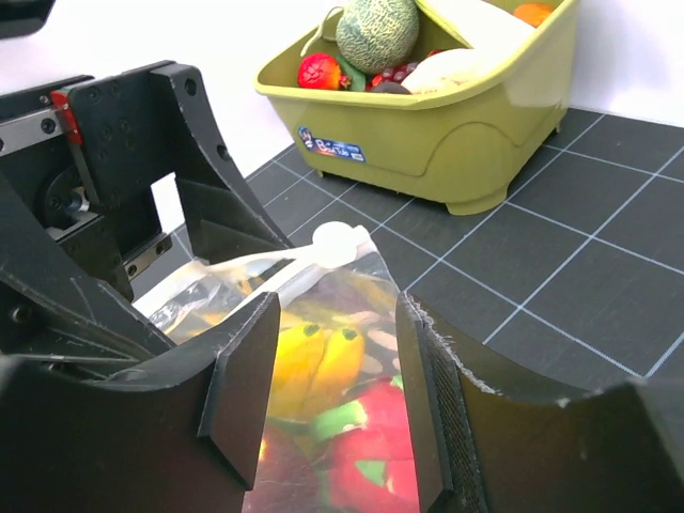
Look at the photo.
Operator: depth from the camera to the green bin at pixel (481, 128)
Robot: 15.7 in
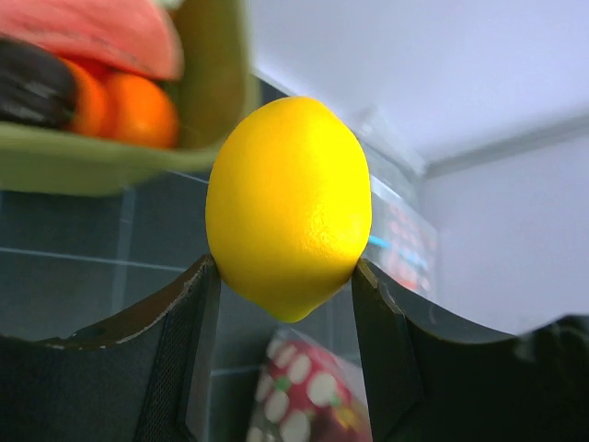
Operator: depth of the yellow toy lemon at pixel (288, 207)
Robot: 4.8 in
